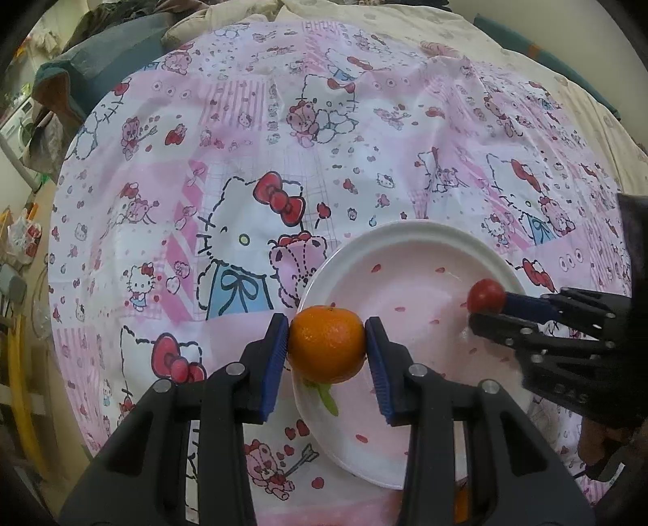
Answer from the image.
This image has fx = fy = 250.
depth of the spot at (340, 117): 10.5 in
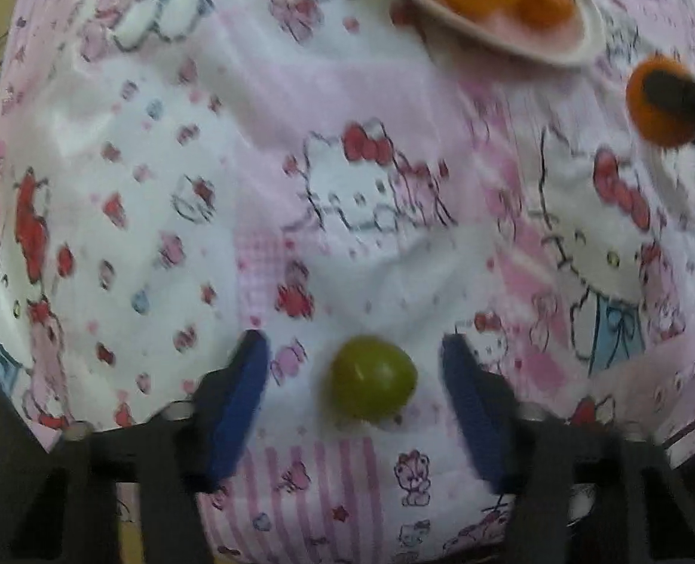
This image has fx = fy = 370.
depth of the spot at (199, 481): 2.6 in
